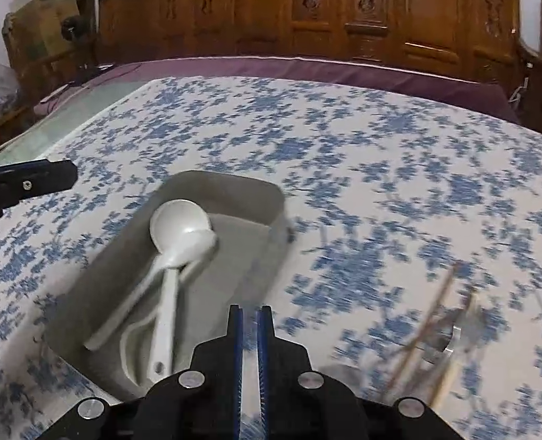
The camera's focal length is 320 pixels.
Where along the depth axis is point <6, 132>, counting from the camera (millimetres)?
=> 1297
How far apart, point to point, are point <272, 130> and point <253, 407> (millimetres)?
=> 377
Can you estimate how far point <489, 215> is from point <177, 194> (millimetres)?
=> 339
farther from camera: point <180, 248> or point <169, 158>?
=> point <169, 158>
